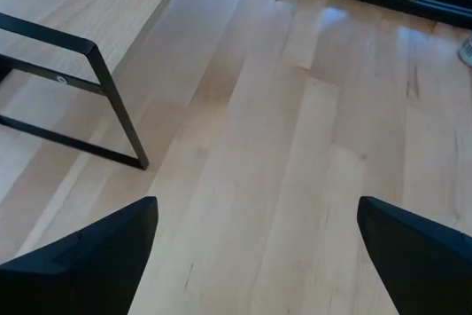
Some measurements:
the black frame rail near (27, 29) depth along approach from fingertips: 9.2 cm
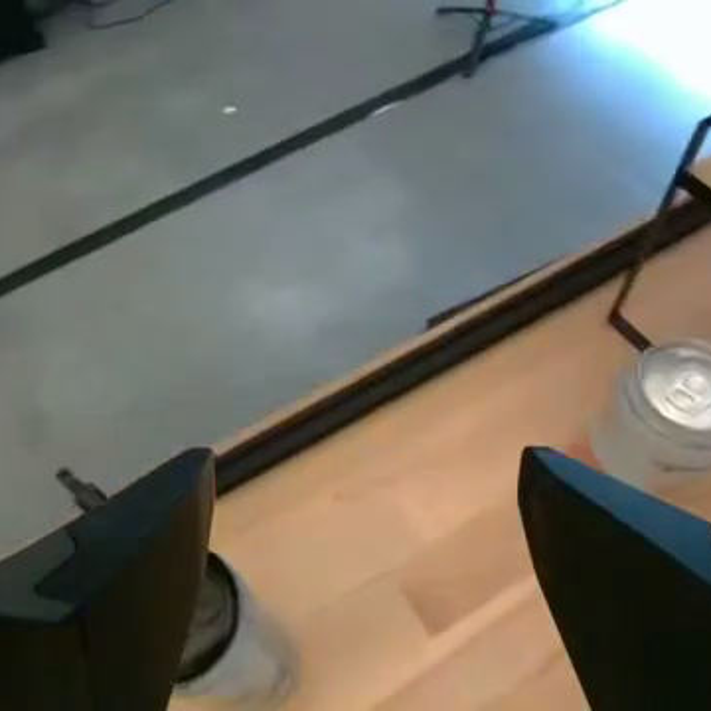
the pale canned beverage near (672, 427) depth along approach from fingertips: 18.2 cm
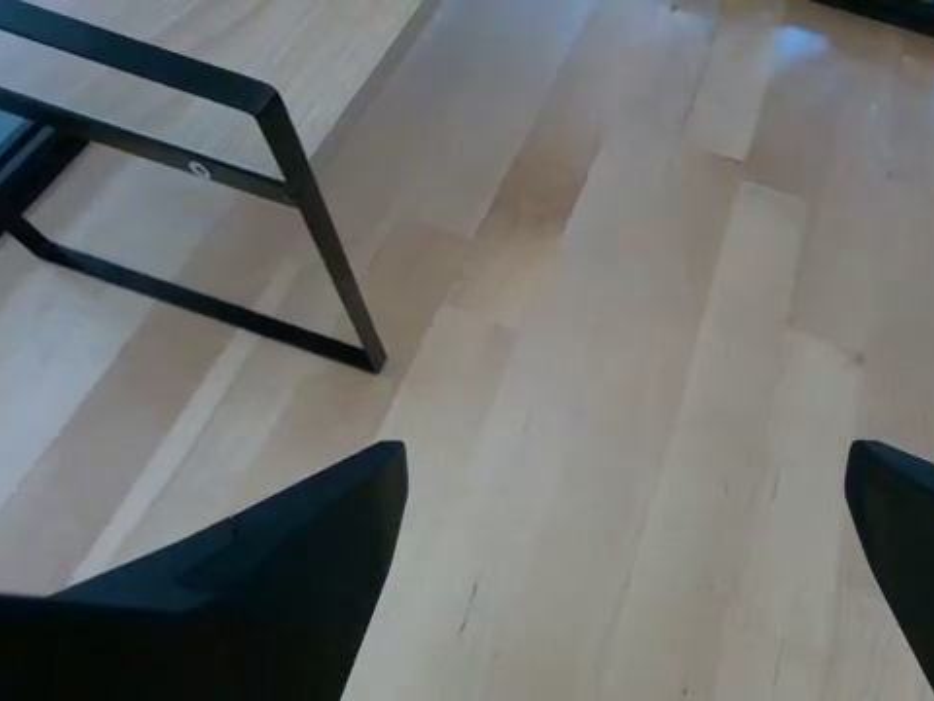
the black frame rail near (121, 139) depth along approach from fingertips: 11.9 cm
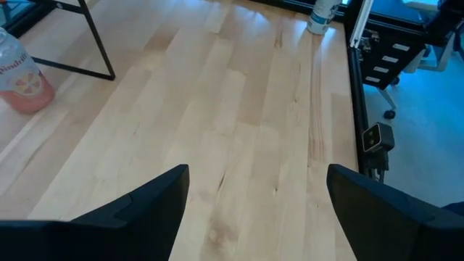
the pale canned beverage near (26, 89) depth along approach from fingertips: 26.0 cm
